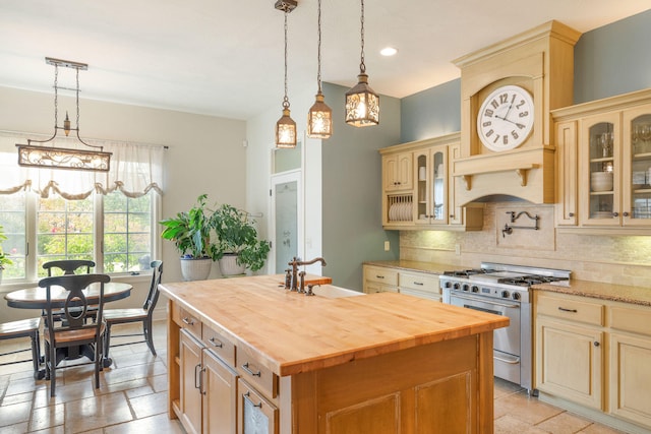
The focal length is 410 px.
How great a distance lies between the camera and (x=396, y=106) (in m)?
5.38

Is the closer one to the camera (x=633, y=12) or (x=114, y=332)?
(x=633, y=12)

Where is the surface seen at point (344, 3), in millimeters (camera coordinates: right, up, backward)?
(136, 1547, -3002)

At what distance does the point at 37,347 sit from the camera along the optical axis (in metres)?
3.72

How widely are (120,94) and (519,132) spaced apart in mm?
4626

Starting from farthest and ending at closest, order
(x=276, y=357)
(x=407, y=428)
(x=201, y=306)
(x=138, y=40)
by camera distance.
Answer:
(x=138, y=40), (x=201, y=306), (x=407, y=428), (x=276, y=357)

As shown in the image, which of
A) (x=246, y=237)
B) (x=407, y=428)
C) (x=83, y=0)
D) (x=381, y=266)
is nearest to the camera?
(x=407, y=428)

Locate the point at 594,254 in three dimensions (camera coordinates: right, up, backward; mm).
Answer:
(2225, -311, -3428)

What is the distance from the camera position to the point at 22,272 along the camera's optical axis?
16.5ft

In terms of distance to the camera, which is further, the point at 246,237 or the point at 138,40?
the point at 246,237

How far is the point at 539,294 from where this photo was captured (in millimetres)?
3230

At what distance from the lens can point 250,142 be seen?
648 cm

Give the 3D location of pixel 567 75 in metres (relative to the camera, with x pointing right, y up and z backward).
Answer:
(2.03, 1.19, -3.49)

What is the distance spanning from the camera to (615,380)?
2.80 m

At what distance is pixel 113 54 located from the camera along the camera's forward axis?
3.96 m

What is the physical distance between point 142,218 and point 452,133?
4249 millimetres

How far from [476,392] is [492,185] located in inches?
90.9

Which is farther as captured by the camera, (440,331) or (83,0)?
(83,0)

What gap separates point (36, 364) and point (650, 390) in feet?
15.6

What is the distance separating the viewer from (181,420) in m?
2.73

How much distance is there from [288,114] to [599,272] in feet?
9.27

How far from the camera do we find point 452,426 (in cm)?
184

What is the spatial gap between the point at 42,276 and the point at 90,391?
2.35 m
